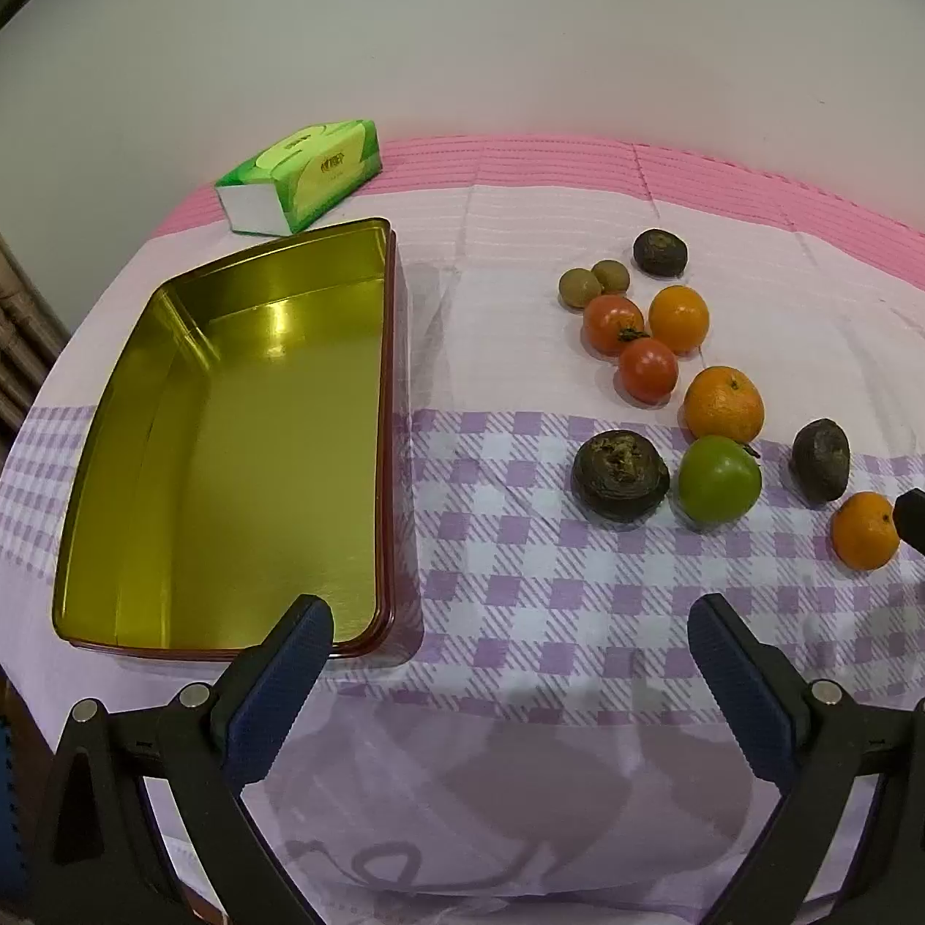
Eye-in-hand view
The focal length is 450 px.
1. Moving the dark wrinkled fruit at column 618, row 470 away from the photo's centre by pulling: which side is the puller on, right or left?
right
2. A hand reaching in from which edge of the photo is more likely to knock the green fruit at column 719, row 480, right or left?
right
